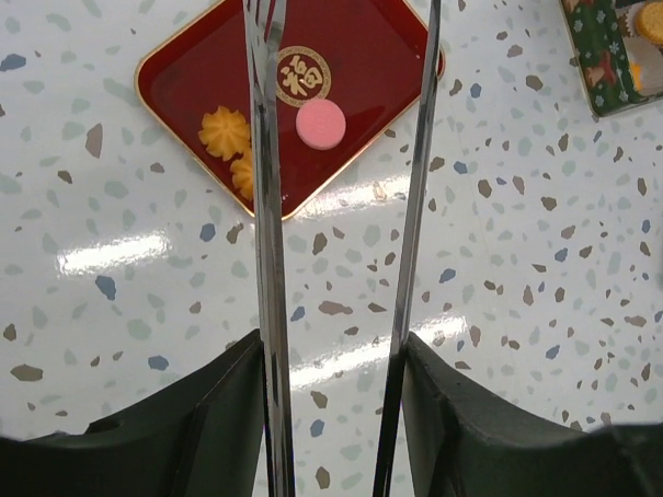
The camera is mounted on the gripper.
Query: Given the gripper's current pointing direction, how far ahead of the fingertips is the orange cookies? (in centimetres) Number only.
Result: 23.5
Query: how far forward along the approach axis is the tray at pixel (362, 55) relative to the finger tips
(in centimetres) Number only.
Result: 32.8
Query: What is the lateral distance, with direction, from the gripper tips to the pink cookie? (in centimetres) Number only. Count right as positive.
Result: -2.3
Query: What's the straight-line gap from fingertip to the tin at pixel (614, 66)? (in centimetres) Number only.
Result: 44.4
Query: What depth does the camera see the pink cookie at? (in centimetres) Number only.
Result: 37.6
